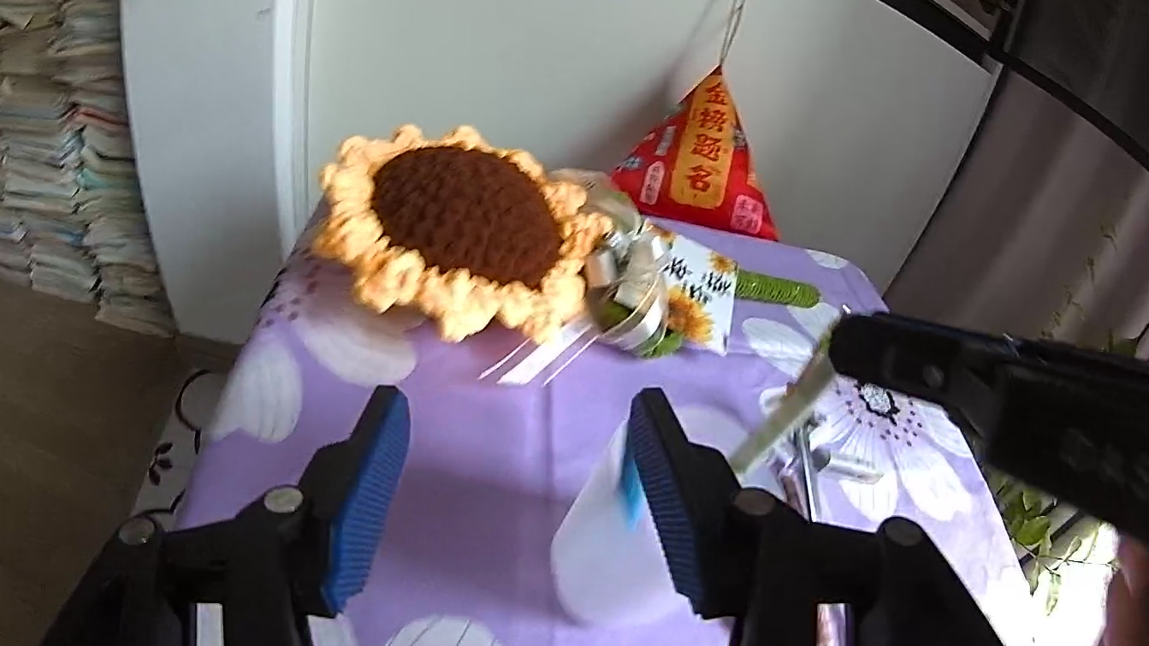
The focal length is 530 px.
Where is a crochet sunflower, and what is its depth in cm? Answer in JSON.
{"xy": [454, 228], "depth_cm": 31.7}
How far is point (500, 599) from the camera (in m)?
0.208
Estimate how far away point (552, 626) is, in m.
0.201
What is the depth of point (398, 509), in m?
0.234
